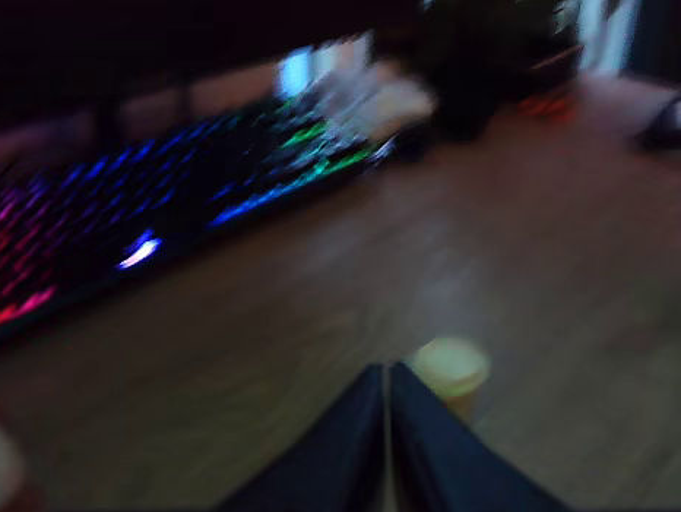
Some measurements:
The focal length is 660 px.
> Can you measure the capsule at (449, 372) to the surface at (643, 375)?
0.130 metres
> Which is more close to camera, the capsule at (449, 372) or the surface at (158, 202)?
the capsule at (449, 372)
> Let me know the depth of the surface at (643, 375).
0.377 metres
> I want to know how far the surface at (173, 78) is from the surface at (646, 474).
0.376 metres
> Give the depth of the surface at (639, 256) relative to the camera.
0.469 metres
> Which is closest to the camera between the surface at (170, 226) and the surface at (646, 474)?
the surface at (646, 474)
> From this vantage point, how far off is the surface at (73, 316)?
0.428 metres
